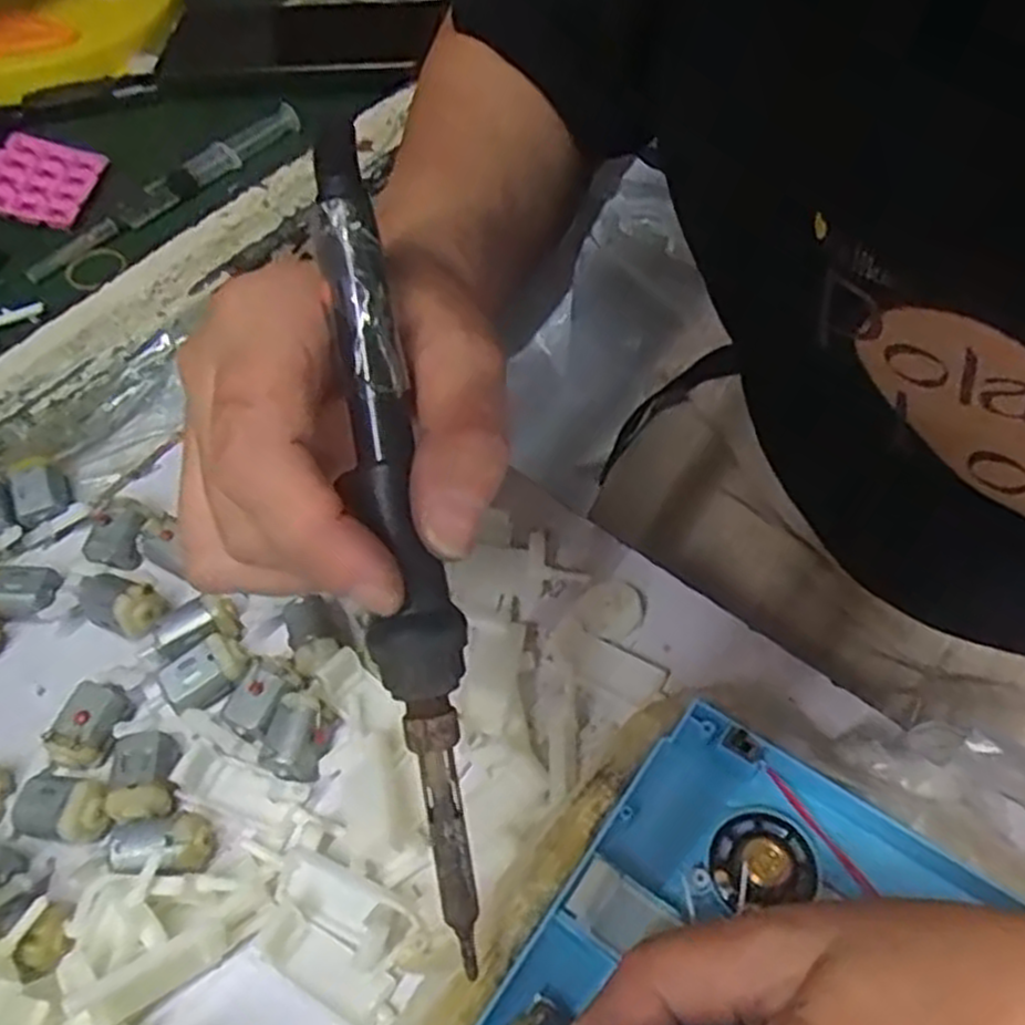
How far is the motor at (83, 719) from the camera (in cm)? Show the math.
Opposite edges: (115, 685), (59, 766)
Actual size ≈ 3.4 cm
Size in the image = √((115 − 59)² + (766 − 685)²) = 98 px
Focal length ≈ 840 px
Distance from the camera = focal length × actual size / size in the image = 840 × 3.4 / 98 = 29.1 cm
